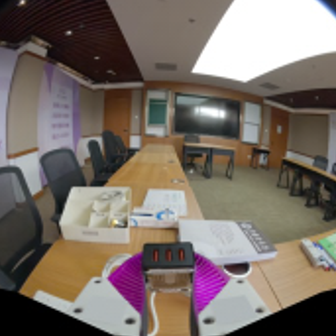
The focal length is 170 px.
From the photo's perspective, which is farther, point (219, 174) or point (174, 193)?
point (219, 174)

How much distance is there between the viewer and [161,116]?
532.4 cm

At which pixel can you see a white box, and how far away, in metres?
(97,211), 0.479 metres

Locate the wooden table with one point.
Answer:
(87,266)

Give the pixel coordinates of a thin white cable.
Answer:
(154, 317)

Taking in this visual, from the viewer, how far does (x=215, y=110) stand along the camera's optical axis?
17.329 ft

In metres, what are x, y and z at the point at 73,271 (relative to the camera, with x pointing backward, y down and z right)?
(-0.307, 0.241, -0.229)

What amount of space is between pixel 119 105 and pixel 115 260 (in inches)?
222.35

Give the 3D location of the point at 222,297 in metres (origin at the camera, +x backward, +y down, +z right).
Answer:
(-0.070, 0.069, 0.030)

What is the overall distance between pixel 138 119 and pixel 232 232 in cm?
533.2

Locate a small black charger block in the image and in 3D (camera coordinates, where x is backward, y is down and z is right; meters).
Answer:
[170,256], at (-0.112, 0.063, 0.001)

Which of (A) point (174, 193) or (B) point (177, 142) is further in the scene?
(B) point (177, 142)

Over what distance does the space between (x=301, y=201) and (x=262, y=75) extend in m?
2.96

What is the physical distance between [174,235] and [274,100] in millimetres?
6755

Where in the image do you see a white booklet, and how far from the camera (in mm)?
[229,238], 453 mm

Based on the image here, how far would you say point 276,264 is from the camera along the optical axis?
1.154 feet

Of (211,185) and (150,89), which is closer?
(211,185)

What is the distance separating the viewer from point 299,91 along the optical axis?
10.560 feet

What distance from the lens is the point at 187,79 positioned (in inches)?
185.22

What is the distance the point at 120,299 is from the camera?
0.225ft

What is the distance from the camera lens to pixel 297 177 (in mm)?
2896

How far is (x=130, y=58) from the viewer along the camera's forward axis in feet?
10.25

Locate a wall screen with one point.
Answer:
(207,113)
